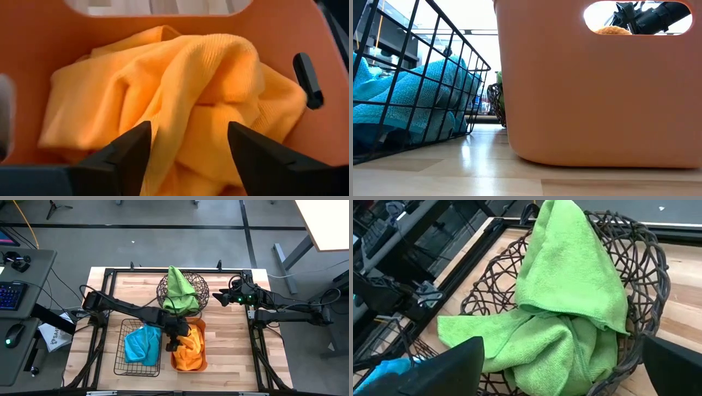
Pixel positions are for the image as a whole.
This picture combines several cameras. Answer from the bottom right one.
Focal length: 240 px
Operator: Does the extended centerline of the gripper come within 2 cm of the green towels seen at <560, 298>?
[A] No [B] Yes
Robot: [A]
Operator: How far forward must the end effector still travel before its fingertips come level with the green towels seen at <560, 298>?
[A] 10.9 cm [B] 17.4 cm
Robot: [B]
